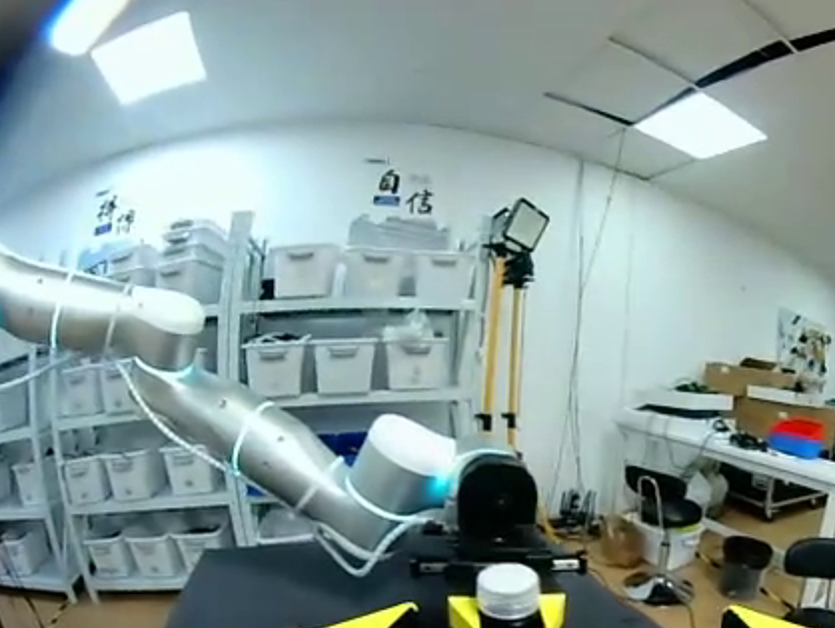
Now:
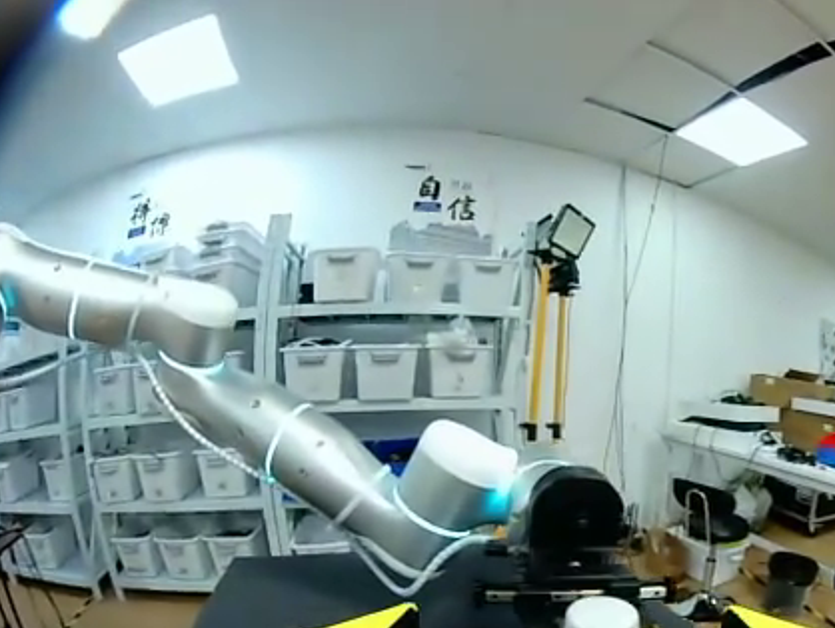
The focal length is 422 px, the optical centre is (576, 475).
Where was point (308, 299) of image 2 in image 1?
[269, 294]
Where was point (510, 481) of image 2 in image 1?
[449, 468]
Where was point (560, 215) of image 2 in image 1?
[515, 208]
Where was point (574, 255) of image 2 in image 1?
[528, 248]
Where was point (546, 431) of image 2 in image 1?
[501, 420]
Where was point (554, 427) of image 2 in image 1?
[509, 416]
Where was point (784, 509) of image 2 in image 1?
[740, 494]
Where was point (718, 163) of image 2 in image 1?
[676, 155]
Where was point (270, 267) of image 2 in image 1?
[233, 263]
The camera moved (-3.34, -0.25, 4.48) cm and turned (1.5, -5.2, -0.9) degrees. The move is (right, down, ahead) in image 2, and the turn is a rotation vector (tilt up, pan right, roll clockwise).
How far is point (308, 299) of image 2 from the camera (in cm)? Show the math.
In image 1: (269, 294)
Lens distortion: too large to triangulate
Estimated depth ≈ 141.9 cm
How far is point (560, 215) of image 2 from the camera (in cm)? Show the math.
In image 1: (515, 208)
Lens distortion: too large to triangulate
Estimated depth ≈ 143.9 cm
